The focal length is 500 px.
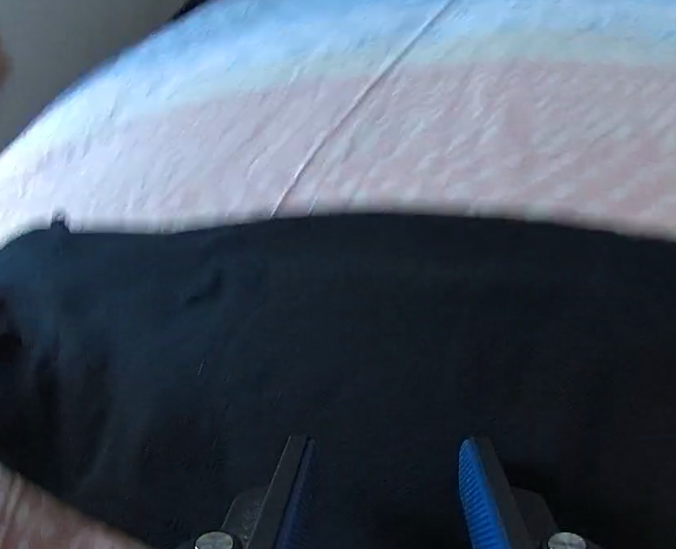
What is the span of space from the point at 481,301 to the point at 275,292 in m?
0.085

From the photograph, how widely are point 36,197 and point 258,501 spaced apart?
508 mm

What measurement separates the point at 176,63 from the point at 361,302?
25.01 inches

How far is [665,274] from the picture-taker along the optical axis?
15.2 cm

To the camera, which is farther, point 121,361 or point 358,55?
point 358,55

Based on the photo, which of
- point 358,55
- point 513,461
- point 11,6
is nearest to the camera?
point 513,461

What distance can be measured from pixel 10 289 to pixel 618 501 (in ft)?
1.210

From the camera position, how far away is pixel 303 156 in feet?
1.034

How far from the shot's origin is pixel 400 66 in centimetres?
39.1

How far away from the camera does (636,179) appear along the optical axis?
0.198 meters

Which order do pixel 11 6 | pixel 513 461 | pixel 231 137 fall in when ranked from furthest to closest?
pixel 11 6, pixel 231 137, pixel 513 461

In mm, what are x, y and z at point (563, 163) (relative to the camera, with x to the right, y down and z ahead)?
(109, -57, 223)

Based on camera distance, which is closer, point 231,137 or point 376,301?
point 376,301

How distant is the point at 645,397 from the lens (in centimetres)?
12.5

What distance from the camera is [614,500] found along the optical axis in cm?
11.0

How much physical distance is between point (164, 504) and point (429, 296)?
121mm

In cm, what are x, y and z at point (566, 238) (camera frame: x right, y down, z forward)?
(8.9, -1.5, 18.1)

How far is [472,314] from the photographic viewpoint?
0.547ft

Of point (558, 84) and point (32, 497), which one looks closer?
point (32, 497)

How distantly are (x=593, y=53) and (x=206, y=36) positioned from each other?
65.4cm

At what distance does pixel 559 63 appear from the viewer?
326 millimetres

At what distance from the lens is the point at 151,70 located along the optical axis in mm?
703

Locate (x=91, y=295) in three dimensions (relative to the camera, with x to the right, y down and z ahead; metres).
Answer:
(-0.140, 0.009, 0.258)
